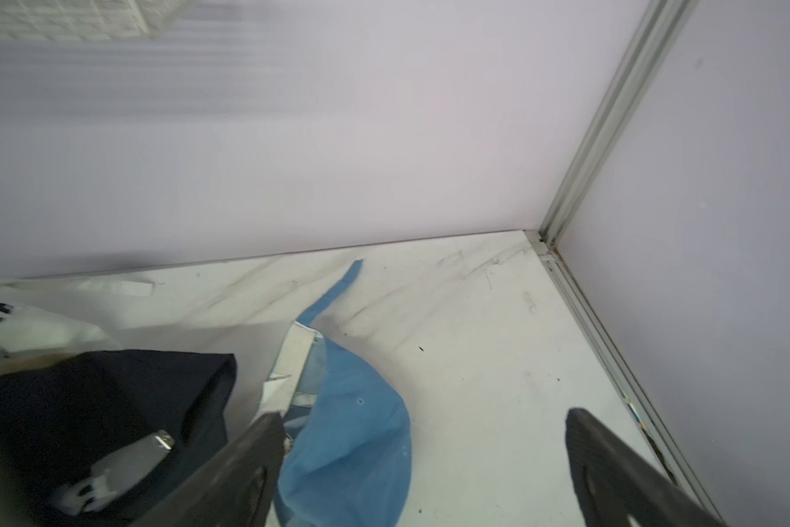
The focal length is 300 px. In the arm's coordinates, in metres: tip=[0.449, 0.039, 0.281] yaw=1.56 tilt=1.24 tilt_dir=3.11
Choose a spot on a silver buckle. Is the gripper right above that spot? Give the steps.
Silver buckle: at (134, 461)
Where the gripper would land: (403, 519)
Offset right in the image ≈ -0.245 m
Offset up in the image ≈ 0.031 m
Image right, in the arm's axes = (cos(yaw), sin(yaw)) = (cos(1.56), sin(1.56)) = (0.011, 1.000)
Image up, in the arm's axes = (-sin(yaw), cos(yaw)) = (-1.000, 0.011)
Move = offset right * image right + offset up * image up = -0.245 * (0.011, 1.000) + 0.031 * (-1.000, 0.011) = (-0.034, -0.245) m
New position = tip + move = (0.449, 0.039) + (-0.034, -0.245) = (0.415, -0.206) m
Distance to move = sqrt((-0.034)^2 + (-0.245)^2) = 0.247 m
Lined up (within 0.02 m)? 0.247 >= 0.02, so no
